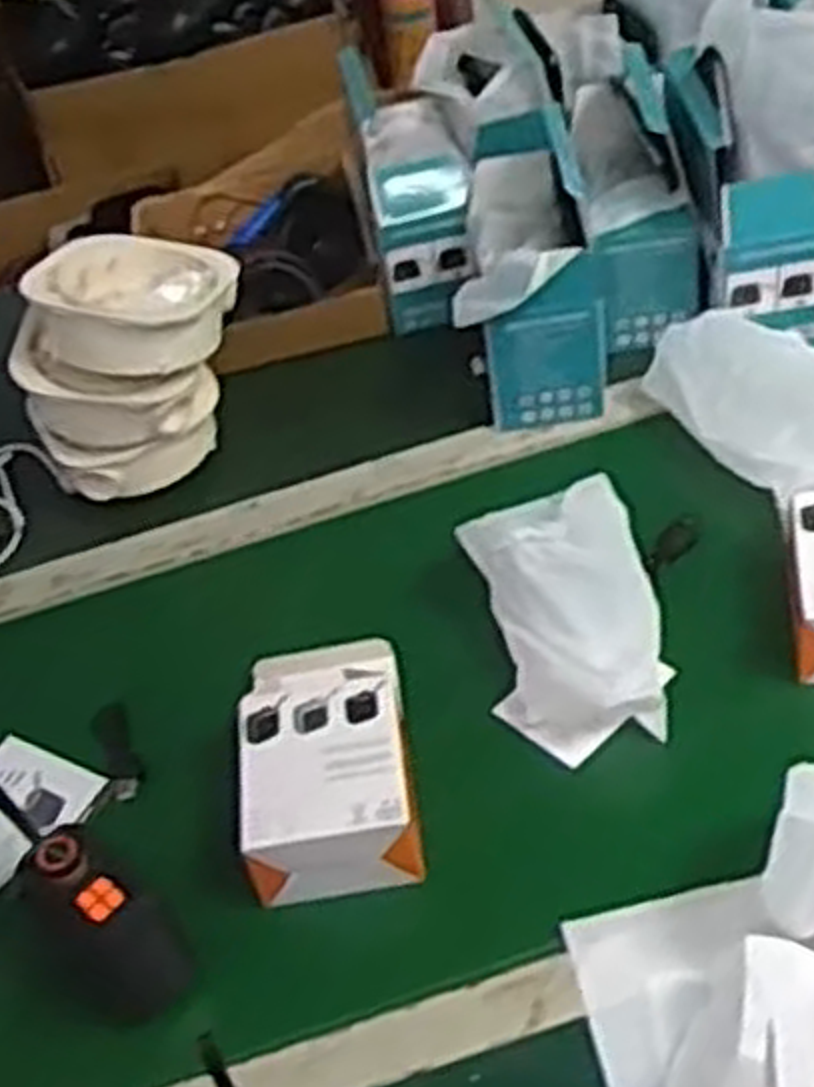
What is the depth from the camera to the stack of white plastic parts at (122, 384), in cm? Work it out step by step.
Edge pixels: (122, 235), (122, 501)
Actual size across the view: about 20.5 cm
Size in pixels = 501 - 235 = 266 px
Focal length: about 1410 px
Depth = focal length * actual size / size in pixels = 1410 * 20.5 / 266 = 108.7 cm
